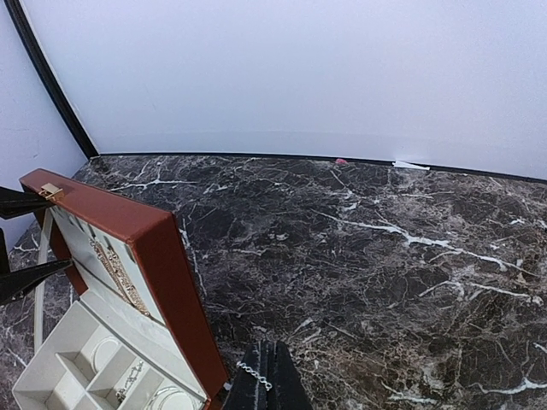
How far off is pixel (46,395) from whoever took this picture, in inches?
10.5 inches
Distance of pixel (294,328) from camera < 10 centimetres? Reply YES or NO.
NO
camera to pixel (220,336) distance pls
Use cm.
30.8 centimetres
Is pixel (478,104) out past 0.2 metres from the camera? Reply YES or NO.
YES
